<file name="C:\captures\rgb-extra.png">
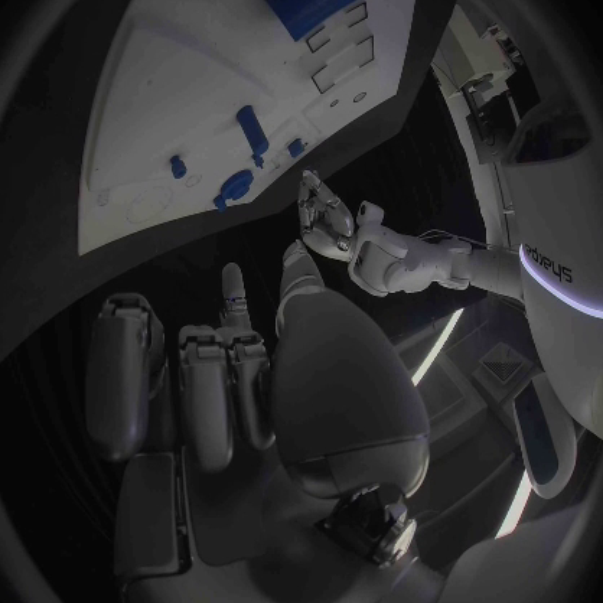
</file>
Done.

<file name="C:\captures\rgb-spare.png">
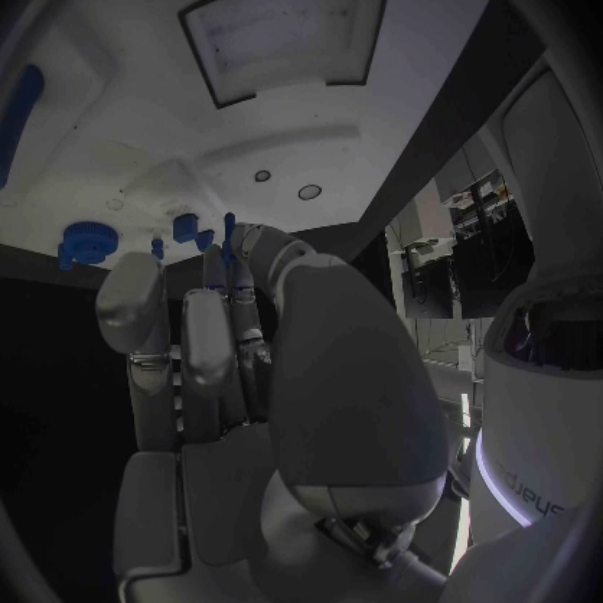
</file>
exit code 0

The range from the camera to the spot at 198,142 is 3.8 inches.
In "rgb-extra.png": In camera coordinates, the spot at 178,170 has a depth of 5.3 inches.
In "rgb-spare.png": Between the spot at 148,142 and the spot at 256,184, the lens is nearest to the spot at 148,142.
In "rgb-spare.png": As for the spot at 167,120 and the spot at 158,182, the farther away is the spot at 158,182.
